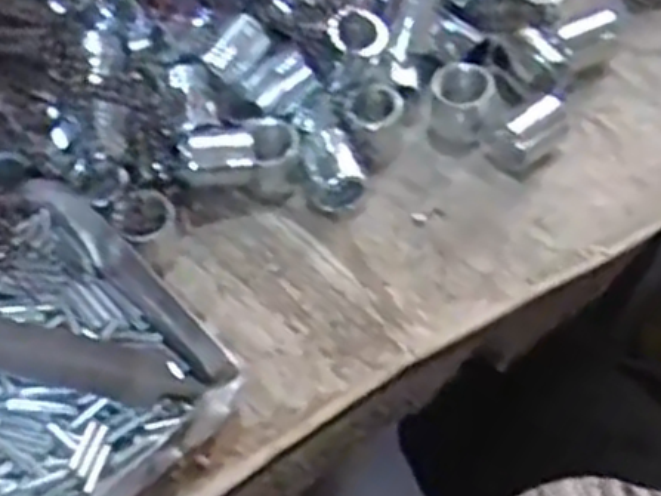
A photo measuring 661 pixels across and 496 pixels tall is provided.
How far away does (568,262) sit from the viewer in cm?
50.8

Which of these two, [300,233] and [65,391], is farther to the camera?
[300,233]

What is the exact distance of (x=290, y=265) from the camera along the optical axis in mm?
500

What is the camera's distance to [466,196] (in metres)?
0.529

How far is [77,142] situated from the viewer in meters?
0.490

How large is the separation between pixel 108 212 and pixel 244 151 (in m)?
0.075

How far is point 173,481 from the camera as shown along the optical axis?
0.434 metres

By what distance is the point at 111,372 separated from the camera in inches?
17.14

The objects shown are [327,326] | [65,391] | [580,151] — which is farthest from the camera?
[580,151]

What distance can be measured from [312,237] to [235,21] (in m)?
0.115

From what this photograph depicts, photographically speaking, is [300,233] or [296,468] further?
[300,233]

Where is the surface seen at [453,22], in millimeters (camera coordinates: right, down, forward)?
(65, -121, 561)

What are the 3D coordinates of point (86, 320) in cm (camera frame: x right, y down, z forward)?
(-11.5, 3.4, 45.6)

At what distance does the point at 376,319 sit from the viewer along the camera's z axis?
19.20 inches

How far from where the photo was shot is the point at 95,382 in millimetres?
431

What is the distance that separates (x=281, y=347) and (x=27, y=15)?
0.693ft

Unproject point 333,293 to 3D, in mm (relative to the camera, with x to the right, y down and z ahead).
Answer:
(0, 23, 494)

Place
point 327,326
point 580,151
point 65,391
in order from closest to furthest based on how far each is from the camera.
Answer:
point 65,391, point 327,326, point 580,151

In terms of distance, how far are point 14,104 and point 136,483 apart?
20.2cm

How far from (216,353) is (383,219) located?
130mm

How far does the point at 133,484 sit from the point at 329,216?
17.7 cm

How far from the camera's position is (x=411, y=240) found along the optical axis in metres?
0.513
